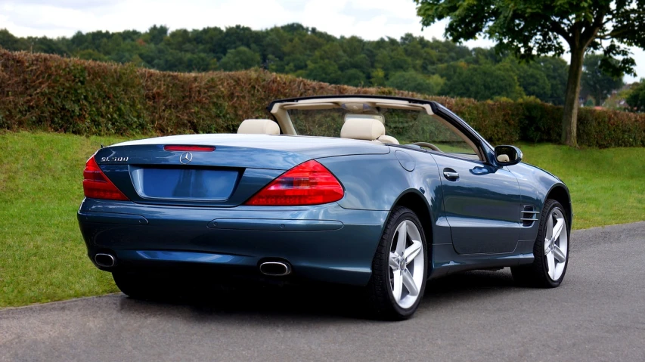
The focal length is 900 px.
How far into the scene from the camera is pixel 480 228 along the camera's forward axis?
6.49 metres

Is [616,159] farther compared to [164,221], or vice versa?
[616,159]

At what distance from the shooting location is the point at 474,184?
254 inches

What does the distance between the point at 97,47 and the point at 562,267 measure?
70.1 metres

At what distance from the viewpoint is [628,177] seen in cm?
3089

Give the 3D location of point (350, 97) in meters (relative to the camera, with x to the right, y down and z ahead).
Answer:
(0.21, -0.62, 6.74)

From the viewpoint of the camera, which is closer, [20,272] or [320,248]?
[320,248]

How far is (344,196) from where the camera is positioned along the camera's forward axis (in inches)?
201

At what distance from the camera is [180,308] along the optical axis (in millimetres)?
5793

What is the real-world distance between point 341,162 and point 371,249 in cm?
54

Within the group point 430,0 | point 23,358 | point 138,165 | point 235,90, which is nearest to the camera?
point 23,358

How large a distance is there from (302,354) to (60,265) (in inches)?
148

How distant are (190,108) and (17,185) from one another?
6.20 m

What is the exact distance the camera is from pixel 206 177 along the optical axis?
5.15 m

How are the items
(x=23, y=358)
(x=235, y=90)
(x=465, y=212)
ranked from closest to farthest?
(x=23, y=358) → (x=465, y=212) → (x=235, y=90)

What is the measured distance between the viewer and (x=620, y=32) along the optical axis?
32.1m

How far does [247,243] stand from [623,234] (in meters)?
9.03

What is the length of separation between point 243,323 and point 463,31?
27457mm

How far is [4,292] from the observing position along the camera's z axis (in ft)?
20.8

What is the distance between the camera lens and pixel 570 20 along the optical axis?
30562 millimetres

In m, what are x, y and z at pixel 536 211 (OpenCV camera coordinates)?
(1.75, 0.25, 7.36)

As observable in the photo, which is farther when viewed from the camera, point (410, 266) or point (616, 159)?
point (616, 159)

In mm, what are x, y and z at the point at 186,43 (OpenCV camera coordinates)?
(-11933, -12065, 78938)
